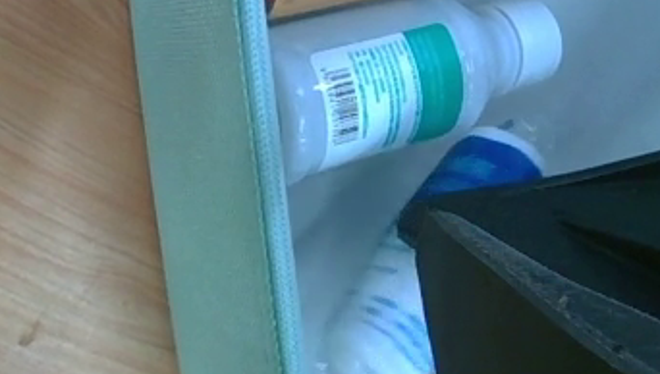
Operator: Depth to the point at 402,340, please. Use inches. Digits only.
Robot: 11.3
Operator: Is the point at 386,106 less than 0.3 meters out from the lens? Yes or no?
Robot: Yes.
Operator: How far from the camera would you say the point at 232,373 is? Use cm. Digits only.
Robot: 22.2
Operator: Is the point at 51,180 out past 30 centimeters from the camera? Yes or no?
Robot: No.
